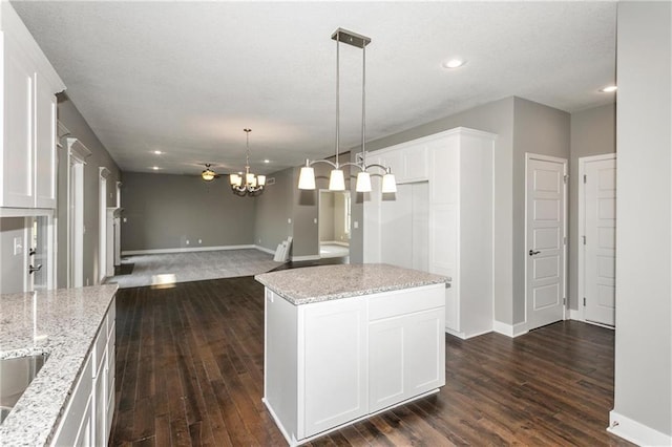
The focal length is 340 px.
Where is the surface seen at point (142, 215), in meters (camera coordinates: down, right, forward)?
(-0.25, -6.23, 11.06)

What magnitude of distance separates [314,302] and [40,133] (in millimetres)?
1973

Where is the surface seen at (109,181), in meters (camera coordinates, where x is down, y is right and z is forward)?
(-0.93, -4.93, 7.50)

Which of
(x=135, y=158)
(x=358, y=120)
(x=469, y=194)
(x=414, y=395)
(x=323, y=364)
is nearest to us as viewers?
(x=323, y=364)

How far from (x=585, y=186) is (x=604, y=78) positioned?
1492 mm

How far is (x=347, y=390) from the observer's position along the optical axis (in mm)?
2232

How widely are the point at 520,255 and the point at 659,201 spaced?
2098 millimetres

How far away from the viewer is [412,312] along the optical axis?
249 centimetres

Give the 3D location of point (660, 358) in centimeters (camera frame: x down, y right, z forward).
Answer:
(80, 192, 203)

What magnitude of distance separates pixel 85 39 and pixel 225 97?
4.80ft

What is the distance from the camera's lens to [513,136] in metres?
3.94

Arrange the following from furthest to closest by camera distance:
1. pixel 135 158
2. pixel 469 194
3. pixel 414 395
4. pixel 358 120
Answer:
pixel 135 158
pixel 358 120
pixel 469 194
pixel 414 395

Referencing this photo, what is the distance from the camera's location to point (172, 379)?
296 cm

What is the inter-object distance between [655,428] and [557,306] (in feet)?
8.53

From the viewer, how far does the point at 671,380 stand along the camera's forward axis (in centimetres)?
199

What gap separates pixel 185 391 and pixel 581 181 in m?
5.07

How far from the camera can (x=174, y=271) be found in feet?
26.7

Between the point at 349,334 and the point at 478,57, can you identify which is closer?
the point at 349,334

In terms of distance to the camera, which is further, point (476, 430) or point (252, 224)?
point (252, 224)

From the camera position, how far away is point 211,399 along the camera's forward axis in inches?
104

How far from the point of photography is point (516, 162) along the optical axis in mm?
3963

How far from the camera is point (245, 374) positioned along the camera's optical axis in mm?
3057

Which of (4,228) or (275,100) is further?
(275,100)
